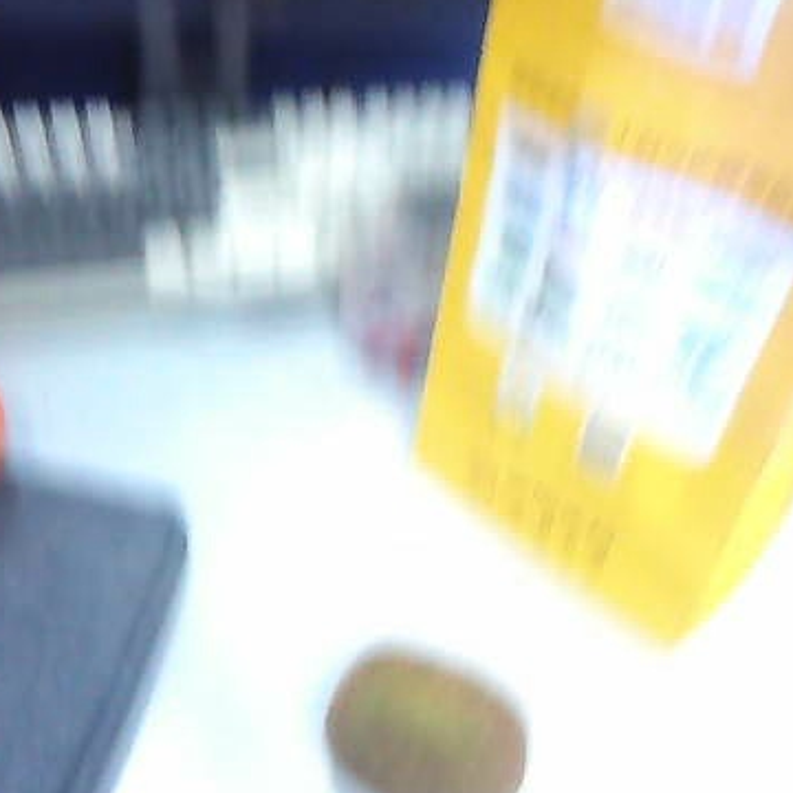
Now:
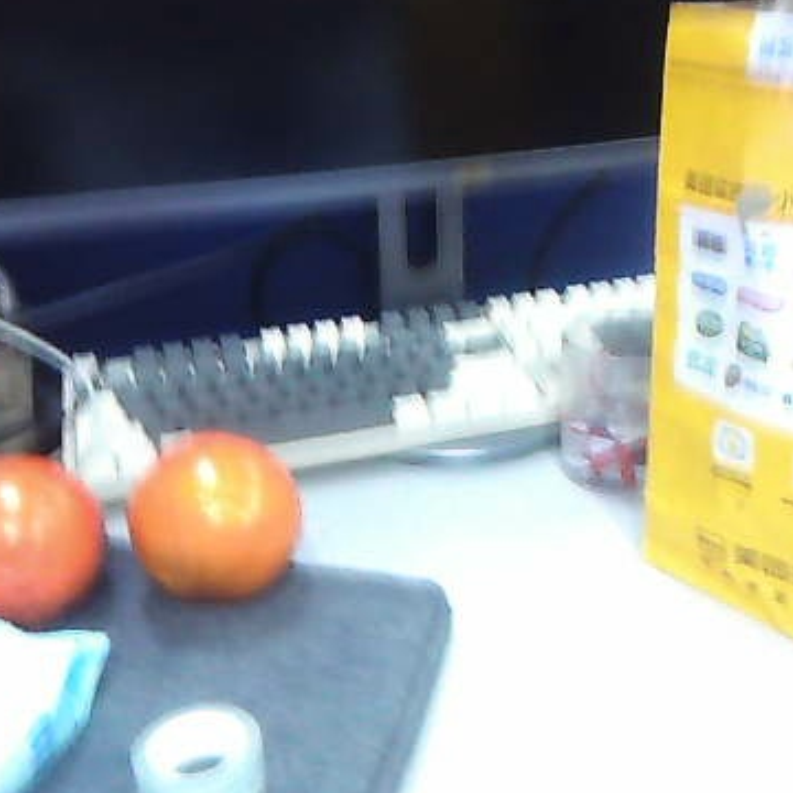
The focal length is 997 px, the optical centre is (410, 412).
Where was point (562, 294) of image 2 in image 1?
[360, 103]
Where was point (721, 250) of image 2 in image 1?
[543, 162]
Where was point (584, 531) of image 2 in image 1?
[352, 418]
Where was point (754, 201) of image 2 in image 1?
[590, 119]
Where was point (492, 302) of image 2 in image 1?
[276, 102]
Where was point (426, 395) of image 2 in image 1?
[184, 224]
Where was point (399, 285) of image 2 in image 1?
[164, 64]
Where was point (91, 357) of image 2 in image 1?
out of view
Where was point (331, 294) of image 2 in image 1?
[76, 65]
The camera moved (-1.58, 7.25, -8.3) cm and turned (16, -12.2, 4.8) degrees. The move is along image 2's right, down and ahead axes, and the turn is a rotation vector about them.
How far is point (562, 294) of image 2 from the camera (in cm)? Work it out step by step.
Same point in image 1: (360, 103)
Lens distortion: small
Corrected for the turn = (360, 103) rotated by (-16, 12.2, -4.8) degrees = (559, 386)
Parallax in y = 386 − 294 = 92 px
Pixels from centre = 386 − 412 = -26 px
Depth = (focal length × move down − pixels from centre × move ahead) ÷ parallax = (997 × 7.25 − (-26) × (-8.3)) ÷ 92 = (7228.25 − 215.8) ÷ 92 = 7012.45 ÷ 92 = 76.2 cm
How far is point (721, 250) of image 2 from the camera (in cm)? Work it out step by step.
Same point in image 1: (543, 162)
Lens distortion: small
Corrected for the turn = (543, 162) rotated by (-16, 12.2, -4.8) degrees = (751, 421)
Parallax in y = 421 − 250 = 171 px
Pixels from centre = 421 − 412 = 9 px
Depth = (focal length × move down − pixels from centre × move ahead) ÷ parallax = (997 × 7.25 − 9 × (-8.3)) ÷ 171 = (7228.25 − (-74.7)) ÷ 171 = 7302.95 ÷ 171 = 42.7 cm
